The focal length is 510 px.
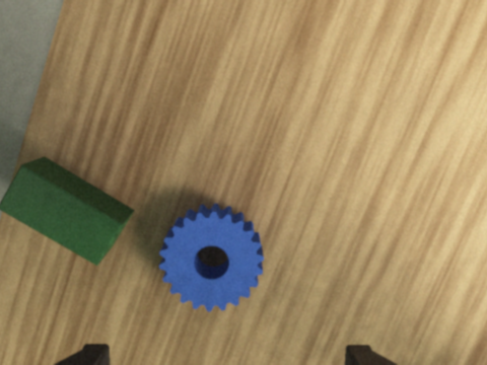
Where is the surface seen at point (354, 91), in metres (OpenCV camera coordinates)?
(0.054, -0.045, 0.251)

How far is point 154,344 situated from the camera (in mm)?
274

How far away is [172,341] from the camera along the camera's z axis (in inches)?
10.79

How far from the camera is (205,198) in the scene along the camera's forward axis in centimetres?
26.0

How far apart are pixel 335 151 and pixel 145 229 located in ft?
0.341

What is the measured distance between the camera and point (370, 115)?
0.253 m

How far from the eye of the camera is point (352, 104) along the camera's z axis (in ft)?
0.826

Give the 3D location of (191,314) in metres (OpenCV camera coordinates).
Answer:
(-0.027, 0.070, 0.271)

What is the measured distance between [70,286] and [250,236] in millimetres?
100

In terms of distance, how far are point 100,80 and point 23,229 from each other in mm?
86

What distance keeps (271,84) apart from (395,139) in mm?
67

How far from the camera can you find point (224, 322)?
272 millimetres

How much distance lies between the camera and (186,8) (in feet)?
0.798

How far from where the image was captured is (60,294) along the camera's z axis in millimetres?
269

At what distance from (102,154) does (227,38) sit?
3.27 inches

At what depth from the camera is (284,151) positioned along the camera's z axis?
0.256 metres

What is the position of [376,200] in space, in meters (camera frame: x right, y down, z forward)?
(0.068, 0.009, 0.261)
